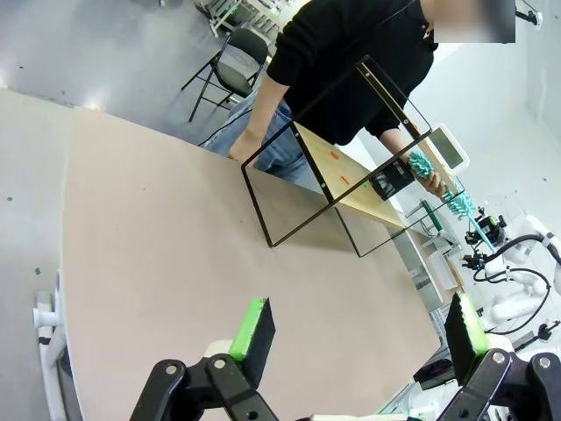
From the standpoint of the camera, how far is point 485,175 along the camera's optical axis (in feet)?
9.913

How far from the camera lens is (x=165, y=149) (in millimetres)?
540

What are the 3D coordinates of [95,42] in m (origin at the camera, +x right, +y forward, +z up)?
(-1.244, 1.651, 1.160)

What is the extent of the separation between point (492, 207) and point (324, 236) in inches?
118.10

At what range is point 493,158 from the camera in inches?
117.57

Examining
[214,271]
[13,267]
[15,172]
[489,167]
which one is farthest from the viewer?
[489,167]

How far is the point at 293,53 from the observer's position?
62.6 cm

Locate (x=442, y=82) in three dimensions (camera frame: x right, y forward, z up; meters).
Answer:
(1.360, 2.272, 1.113)

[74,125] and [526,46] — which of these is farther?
[526,46]

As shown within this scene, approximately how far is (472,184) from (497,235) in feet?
8.667

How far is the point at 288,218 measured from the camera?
730 mm

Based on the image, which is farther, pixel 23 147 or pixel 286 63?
pixel 23 147

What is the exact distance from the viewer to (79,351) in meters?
0.253

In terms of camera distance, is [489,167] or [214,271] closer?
[214,271]

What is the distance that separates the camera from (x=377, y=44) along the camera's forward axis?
2.039 ft

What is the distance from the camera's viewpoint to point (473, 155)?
10.318 feet

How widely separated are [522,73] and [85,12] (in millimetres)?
4046

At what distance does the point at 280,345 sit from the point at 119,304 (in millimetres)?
264

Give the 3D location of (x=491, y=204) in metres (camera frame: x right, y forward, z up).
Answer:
(2.284, 2.916, 0.114)

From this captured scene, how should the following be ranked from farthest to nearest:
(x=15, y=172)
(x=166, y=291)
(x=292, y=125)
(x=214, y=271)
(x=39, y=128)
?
(x=39, y=128) → (x=15, y=172) → (x=292, y=125) → (x=214, y=271) → (x=166, y=291)

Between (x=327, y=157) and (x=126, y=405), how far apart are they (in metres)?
0.556

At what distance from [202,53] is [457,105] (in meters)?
2.484

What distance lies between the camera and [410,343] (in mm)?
849
